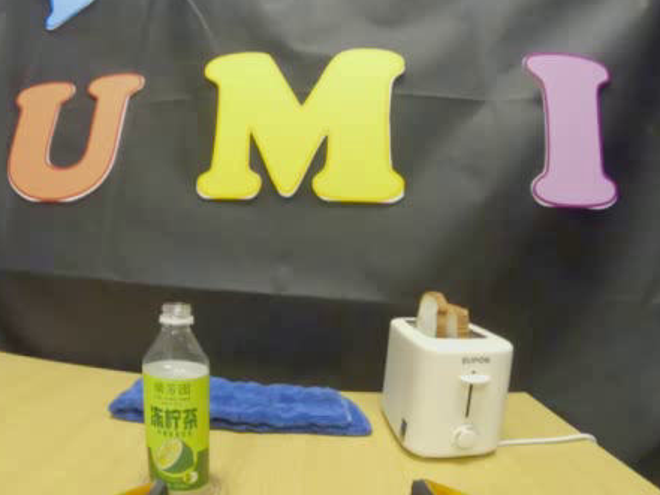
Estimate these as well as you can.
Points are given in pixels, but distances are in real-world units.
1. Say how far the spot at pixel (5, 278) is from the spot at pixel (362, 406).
79.1 cm.
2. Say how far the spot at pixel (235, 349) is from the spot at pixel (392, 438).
32.4 cm.
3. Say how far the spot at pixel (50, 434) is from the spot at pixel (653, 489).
72.6 cm.
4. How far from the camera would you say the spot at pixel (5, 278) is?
85.5 cm.
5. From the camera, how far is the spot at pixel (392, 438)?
57.4 cm.
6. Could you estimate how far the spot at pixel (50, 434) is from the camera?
48.5 cm.
